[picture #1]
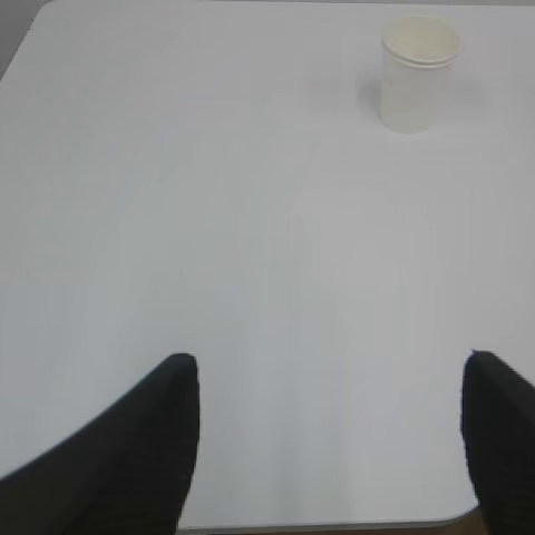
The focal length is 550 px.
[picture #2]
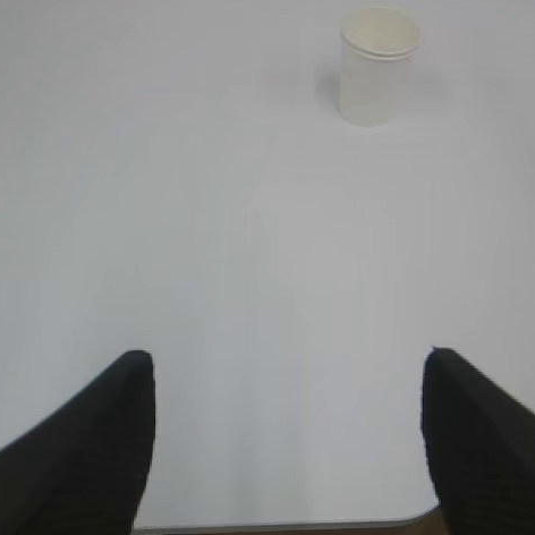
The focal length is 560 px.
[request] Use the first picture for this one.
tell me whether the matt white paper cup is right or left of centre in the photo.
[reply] Right
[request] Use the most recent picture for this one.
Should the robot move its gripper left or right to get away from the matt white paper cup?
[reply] Left
